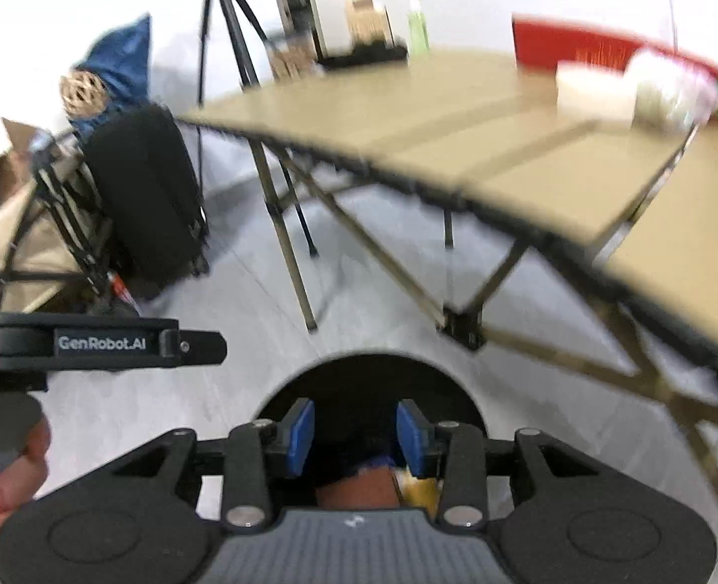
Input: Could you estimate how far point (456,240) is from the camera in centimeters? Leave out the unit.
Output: 96.8
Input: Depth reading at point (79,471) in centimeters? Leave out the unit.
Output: 58.6
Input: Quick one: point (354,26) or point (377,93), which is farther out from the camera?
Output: point (354,26)
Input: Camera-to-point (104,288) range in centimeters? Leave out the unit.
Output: 72.6
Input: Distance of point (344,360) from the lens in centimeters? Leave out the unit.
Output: 37.4
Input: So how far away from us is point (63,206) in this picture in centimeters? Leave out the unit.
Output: 59.4
